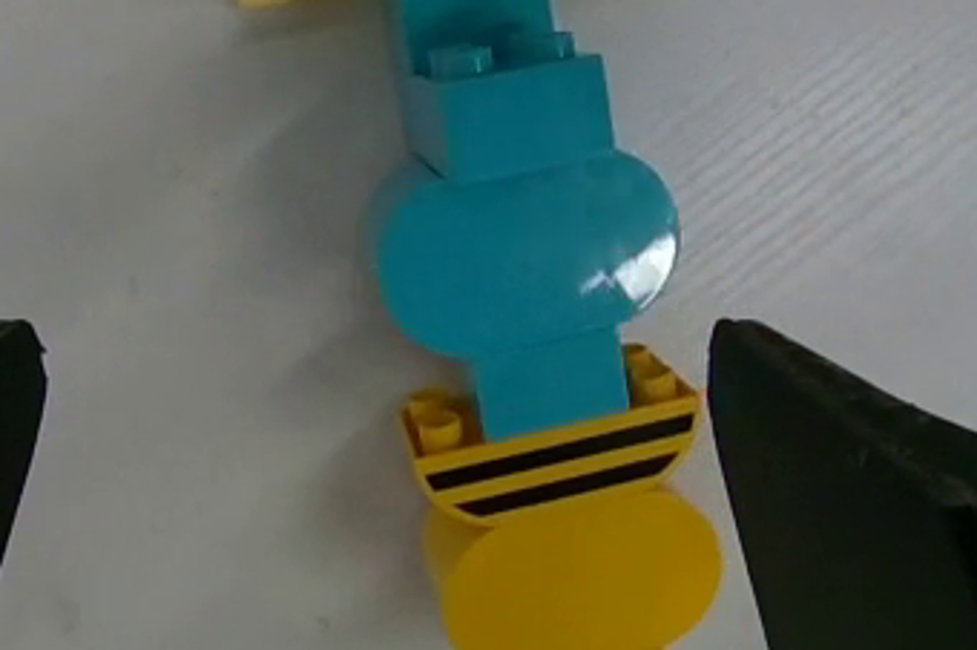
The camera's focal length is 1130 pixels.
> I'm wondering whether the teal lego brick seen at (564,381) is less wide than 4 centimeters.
Yep
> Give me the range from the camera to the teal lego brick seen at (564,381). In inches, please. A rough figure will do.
Roughly 9 inches
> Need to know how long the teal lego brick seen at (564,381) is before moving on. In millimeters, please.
Roughly 31 millimeters
